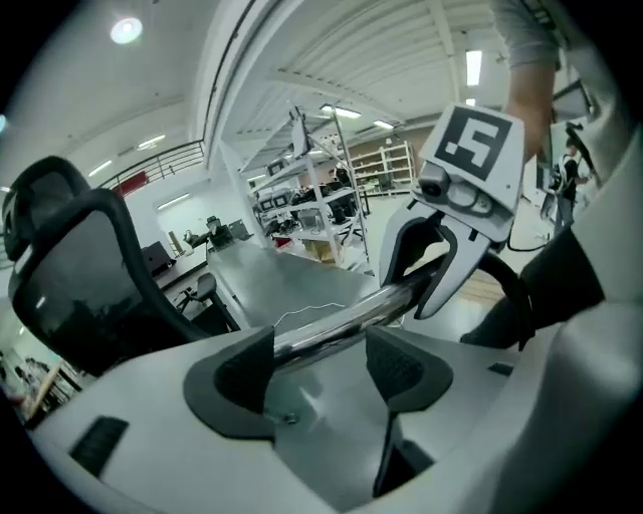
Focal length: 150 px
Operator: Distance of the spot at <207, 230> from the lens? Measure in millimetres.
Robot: 5104 millimetres
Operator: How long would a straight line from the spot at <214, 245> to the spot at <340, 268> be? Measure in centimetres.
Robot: 533.8 centimetres
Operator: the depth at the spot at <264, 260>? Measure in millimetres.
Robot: 2595 millimetres
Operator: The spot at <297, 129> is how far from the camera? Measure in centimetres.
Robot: 106.5 centimetres
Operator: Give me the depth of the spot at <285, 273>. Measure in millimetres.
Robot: 1940 millimetres
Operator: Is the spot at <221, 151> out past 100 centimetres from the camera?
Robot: yep
